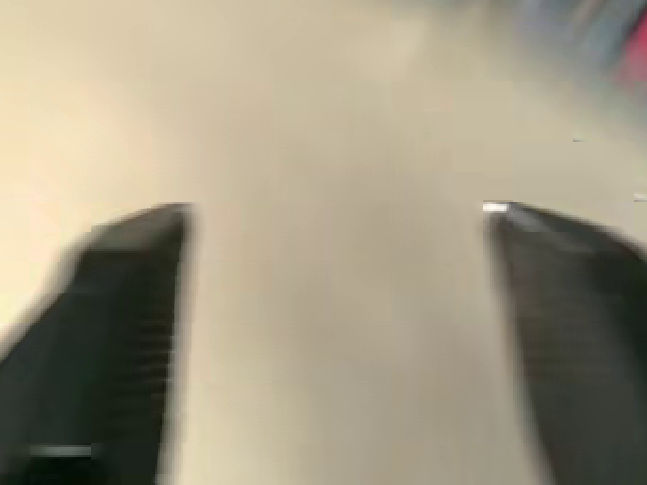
From the camera's viewpoint, the closer of the spot at (374, 4) and the spot at (506, 216) is the spot at (506, 216).
The estimated distance from the spot at (95, 295) to the spot at (540, 74) is 174 millimeters.
Of the spot at (540, 74) and the spot at (95, 295), the one with the larger depth is the spot at (540, 74).
The camera is separated from the spot at (557, 234) by 87 millimeters.
Seen from the camera, the spot at (568, 68) lies at a depth of 209 millimeters.
